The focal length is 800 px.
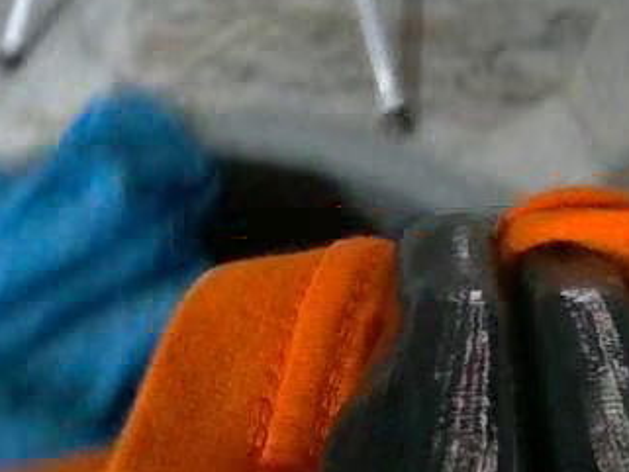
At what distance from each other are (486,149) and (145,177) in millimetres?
655

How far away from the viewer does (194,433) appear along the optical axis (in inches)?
3.51

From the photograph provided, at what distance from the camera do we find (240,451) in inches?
3.47

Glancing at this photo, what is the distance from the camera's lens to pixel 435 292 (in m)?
0.074

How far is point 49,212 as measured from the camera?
182 millimetres

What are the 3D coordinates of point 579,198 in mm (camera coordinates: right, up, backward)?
(33, 5, -96)

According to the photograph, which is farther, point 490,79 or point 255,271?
point 490,79

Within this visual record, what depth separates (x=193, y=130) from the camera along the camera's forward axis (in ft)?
0.671

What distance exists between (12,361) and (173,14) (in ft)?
2.825

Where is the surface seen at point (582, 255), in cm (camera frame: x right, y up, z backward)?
(2.9, -0.2, -8.3)

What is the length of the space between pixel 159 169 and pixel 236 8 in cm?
79.3

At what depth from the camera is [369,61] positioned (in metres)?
0.865

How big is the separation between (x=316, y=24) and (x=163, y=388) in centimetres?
84.6

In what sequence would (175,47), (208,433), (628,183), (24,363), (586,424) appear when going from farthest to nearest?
1. (175,47)
2. (628,183)
3. (24,363)
4. (208,433)
5. (586,424)

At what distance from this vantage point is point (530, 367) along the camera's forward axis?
0.225 ft

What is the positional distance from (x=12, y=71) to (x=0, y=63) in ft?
0.056

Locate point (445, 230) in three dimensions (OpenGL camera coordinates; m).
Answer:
(0.015, 0.001, -0.088)

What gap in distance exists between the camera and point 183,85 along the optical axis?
93.8 cm

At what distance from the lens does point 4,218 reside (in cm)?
18.5

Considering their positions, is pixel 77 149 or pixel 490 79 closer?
pixel 77 149

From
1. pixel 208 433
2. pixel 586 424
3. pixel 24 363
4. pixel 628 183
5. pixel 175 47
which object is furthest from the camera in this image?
pixel 175 47

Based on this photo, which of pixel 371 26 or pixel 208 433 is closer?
pixel 208 433
